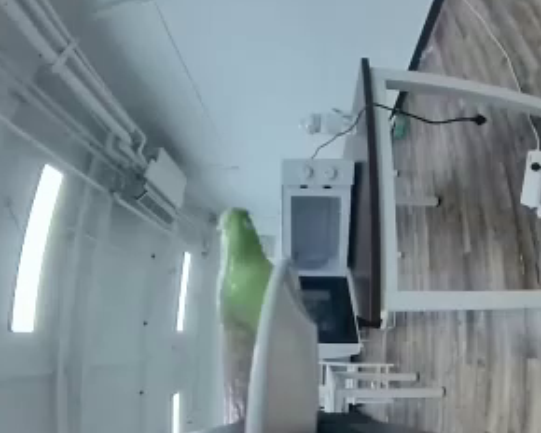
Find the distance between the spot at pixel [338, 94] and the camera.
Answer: 268.6 cm
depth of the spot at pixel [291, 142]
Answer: 351.2 cm
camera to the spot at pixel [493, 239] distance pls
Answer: 112.9 cm
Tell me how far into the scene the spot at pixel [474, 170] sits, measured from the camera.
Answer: 134.3 cm
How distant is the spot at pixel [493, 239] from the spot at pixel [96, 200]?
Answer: 376.0 cm
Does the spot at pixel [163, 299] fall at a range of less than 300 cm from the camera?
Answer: no
